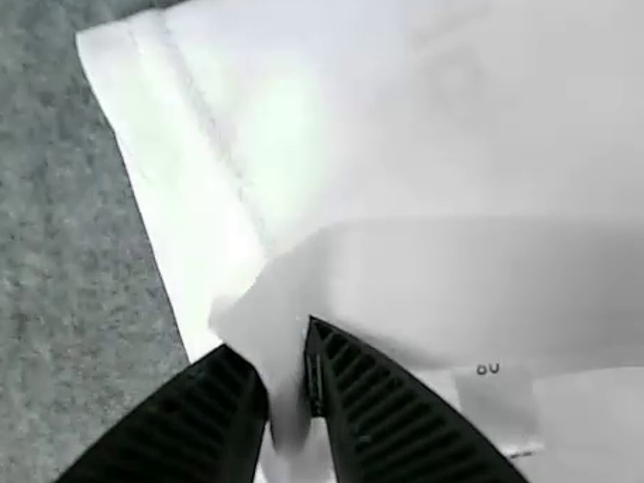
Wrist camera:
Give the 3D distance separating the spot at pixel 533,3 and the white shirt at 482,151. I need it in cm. around 3.2 centimeters
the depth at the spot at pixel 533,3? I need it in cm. around 13.4 centimeters
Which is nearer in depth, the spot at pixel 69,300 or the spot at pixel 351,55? the spot at pixel 351,55
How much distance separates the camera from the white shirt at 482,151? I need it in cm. around 14.2 centimeters
